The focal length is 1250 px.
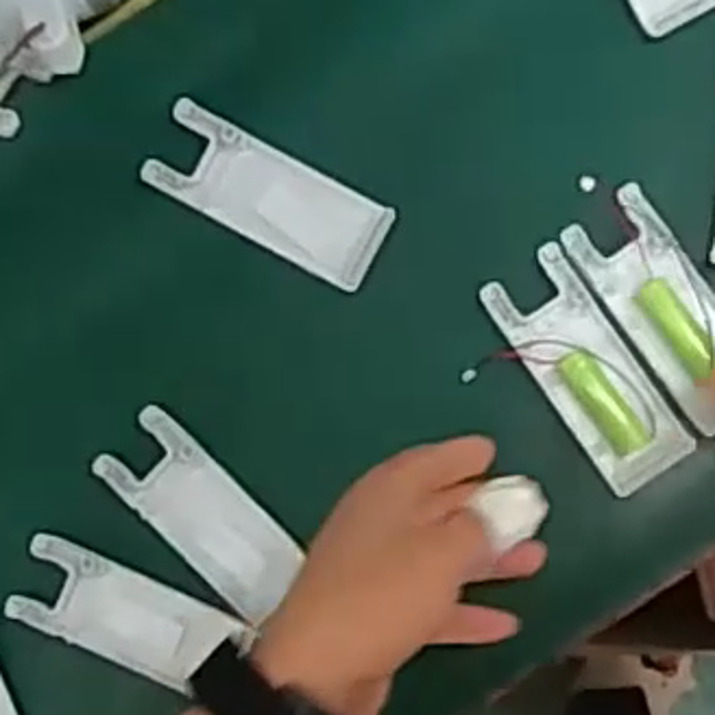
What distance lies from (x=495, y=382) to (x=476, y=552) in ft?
0.374

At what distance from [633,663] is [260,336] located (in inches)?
30.08

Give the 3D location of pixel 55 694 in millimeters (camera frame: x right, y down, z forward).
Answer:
(-136, 151, 558)

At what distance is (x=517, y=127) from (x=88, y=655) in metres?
0.302

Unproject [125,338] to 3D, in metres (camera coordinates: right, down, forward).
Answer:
(-0.101, -0.008, 0.553)

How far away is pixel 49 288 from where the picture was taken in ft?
1.837

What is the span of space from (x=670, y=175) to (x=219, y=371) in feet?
0.692

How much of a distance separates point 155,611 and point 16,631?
6.7 cm

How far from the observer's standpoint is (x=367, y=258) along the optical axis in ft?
1.776

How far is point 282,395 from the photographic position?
541mm

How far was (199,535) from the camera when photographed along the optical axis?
54.3 centimetres

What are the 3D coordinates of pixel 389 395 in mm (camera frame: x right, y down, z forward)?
(14, 17, 539)

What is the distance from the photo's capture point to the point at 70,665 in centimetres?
56.3

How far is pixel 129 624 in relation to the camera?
1.782 ft

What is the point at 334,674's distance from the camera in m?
0.396

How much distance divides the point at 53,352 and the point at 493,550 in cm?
22.8

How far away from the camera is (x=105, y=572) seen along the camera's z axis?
54.8 cm

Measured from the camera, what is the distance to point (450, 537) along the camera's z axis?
1.424ft
